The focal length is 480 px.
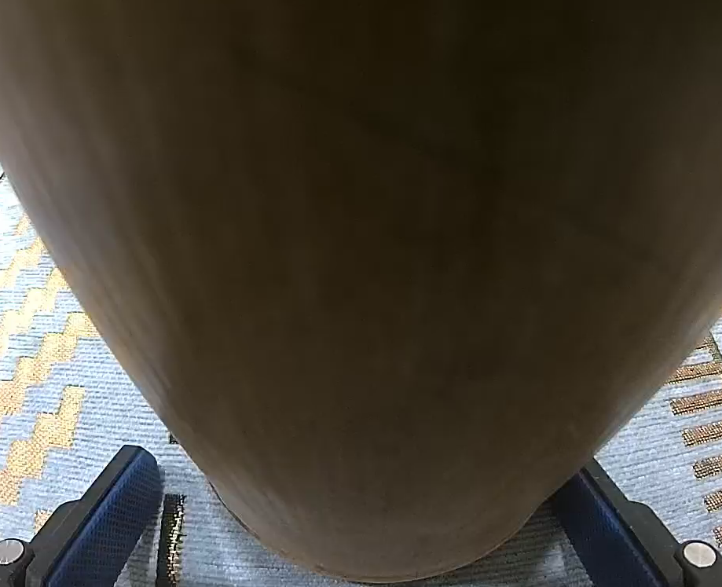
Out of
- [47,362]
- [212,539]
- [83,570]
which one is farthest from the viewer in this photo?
[47,362]

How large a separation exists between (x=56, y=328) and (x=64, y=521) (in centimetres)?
9.6

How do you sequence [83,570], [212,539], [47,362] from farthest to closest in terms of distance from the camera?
[47,362] > [212,539] > [83,570]

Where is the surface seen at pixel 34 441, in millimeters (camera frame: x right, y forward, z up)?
(-102, 119, -46)

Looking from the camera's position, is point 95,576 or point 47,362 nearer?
point 95,576

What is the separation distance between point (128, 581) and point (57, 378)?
0.236 feet

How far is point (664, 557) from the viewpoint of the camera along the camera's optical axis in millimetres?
61

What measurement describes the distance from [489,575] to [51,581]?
0.10 meters

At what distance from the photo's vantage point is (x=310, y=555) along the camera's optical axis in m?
0.09

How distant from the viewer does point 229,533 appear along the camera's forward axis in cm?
10.8

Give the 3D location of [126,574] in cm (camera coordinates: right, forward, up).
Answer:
(-6.1, 9.8, -7.3)

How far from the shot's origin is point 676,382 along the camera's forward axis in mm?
124

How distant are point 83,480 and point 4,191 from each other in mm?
177

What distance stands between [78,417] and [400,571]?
0.10 m

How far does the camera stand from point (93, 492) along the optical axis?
8.5cm

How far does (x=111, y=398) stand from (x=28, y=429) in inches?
1.28

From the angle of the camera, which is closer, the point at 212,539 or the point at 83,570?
the point at 83,570

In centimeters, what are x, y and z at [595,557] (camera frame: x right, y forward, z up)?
(5.0, 8.2, -5.6)

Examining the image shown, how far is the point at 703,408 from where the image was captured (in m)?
0.12

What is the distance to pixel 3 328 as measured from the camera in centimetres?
14.6

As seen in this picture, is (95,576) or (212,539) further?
(212,539)

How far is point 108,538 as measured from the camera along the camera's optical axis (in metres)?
0.08

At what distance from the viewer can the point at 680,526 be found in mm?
97
